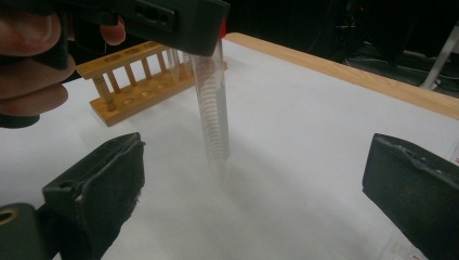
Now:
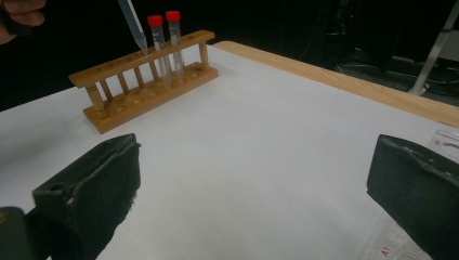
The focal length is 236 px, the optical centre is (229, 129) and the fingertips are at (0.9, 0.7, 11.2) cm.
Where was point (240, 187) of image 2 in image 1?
[251, 185]
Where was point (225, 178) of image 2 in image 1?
[235, 174]
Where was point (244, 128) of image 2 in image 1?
[254, 123]
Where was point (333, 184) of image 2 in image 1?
[348, 183]
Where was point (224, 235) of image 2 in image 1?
[234, 234]
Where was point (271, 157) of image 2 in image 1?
[282, 154]
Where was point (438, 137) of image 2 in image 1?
out of view
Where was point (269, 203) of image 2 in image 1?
[280, 201]
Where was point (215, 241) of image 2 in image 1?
[225, 240]
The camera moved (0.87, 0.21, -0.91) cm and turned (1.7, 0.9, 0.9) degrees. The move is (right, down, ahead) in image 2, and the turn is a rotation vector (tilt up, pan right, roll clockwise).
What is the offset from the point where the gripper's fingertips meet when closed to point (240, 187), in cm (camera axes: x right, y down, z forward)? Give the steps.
In image 1: (251, 185)
Lens distortion: small
Without the rotation = (251, 185) rotated by (-1.7, -0.9, -0.9) degrees = (248, 192)
Parallax in x = 248 - 240 = 8 px, too small to triangulate
Depth ≈ 25.8 cm
Right of the camera = (x - centre x) · depth / focal length = (240 - 229) · 25.8 / 236 = 1.2 cm
Down from the camera = (y - centre y) · depth / focal length = (187 - 129) · 25.8 / 236 = 6.3 cm
From the fingertips = (right, down, depth) - fingertips = (1.2, 6.3, 25.8) - (0.9, 0.7, 11.2) = (0.3, 5.6, 14.6) cm
Between the fingers? no
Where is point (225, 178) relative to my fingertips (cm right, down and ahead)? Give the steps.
In image 1: (235, 174)
Lens distortion: small
Without the rotation = (235, 174) rotated by (-1.7, -0.9, -0.9) degrees = (232, 181)
Parallax in x = 232 - 225 = 7 px, too small to triangulate
Depth ≈ 27.0 cm
Right of the camera = (x - centre x) · depth / focal length = (225 - 229) · 27.0 / 236 = -0.5 cm
Down from the camera = (y - centre y) · depth / focal length = (178 - 129) · 27.0 / 236 = 5.6 cm
From the fingertips = (right, down, depth) - fingertips = (-0.5, 5.6, 27.0) - (0.9, 0.7, 11.2) = (-1.4, 4.9, 15.8) cm
Between the fingers? no
